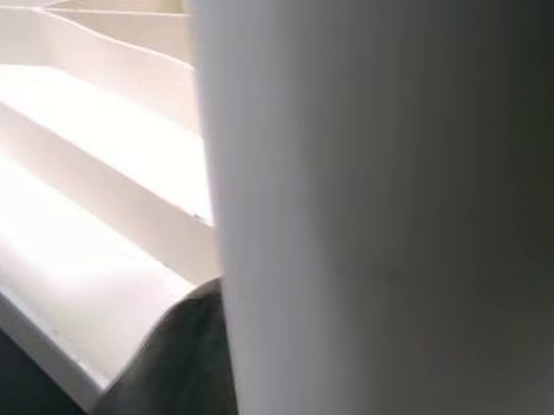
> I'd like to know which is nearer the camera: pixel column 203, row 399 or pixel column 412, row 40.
Pixel column 412, row 40.
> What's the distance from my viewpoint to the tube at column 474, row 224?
0.045 meters.
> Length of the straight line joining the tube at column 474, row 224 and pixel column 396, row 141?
0.010 meters.
